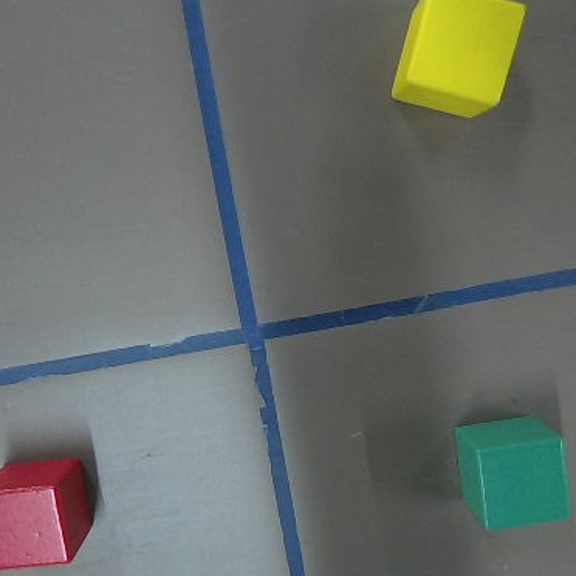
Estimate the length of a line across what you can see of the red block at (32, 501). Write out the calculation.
Actual size ≈ 6.1 cm
Edge pixels: (28, 464), (39, 564)
Apparent size = √((39 - 28)² + (564 - 464)²) = 101 px
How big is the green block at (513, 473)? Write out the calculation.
Actual size ≈ 6.4 cm
Edge pixels: (506, 419), (521, 525)
Apparent size = √((521 - 506)² + (525 - 419)²) = 107 px
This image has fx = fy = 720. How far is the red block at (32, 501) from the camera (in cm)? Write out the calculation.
Depth = focal length · actual size / apparent size = 720 · 6.1 / 101 = 43.5 cm
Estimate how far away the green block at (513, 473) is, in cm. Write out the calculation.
Depth = focal length · actual size / apparent size = 720 · 6.4 / 107 = 43.1 cm
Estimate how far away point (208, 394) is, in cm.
44.3
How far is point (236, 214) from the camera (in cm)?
42.2
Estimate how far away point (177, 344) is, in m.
0.437
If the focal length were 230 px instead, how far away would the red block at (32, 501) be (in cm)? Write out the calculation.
Depth = focal length · actual size / apparent size = 230 · 6.1 / 101 = 13.9 cm
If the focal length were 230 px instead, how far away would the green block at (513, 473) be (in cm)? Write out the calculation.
Depth = focal length · actual size / apparent size = 230 · 6.4 / 107 = 13.8 cm
